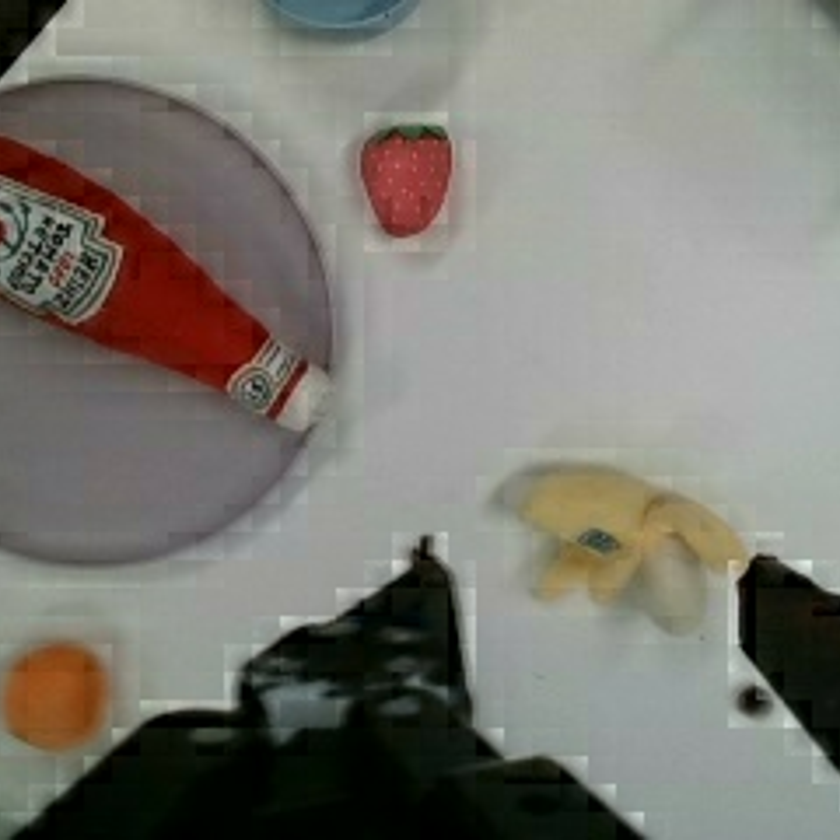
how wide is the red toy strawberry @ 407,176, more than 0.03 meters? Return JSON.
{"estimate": true}
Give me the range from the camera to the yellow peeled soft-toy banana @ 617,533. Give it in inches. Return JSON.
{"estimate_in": 22.2}
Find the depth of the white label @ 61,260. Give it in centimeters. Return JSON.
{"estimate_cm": 51.8}
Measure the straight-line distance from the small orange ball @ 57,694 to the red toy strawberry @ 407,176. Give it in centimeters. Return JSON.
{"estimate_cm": 32.2}
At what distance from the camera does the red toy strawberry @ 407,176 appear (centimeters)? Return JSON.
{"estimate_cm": 55.2}
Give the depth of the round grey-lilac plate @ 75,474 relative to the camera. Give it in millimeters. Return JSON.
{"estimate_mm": 577}
